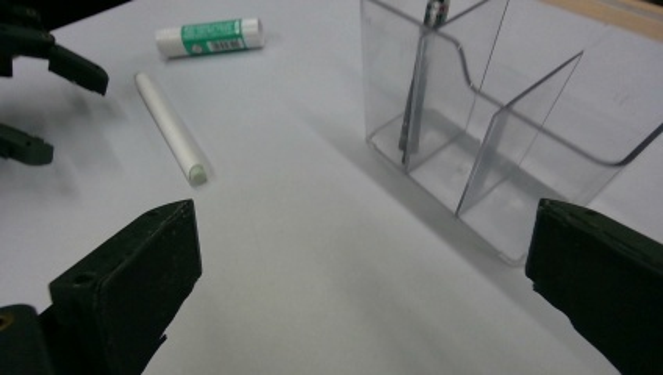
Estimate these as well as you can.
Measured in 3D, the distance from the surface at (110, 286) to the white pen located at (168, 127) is 8.8 in.
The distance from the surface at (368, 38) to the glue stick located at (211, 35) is 7.6 in.
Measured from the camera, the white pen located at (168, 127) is 10.1 in away.
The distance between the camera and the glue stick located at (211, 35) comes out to 12.0 in.
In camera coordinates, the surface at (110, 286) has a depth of 2.3 in.
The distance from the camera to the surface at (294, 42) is 12.6 in.
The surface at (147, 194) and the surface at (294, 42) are 7.5 in apart.
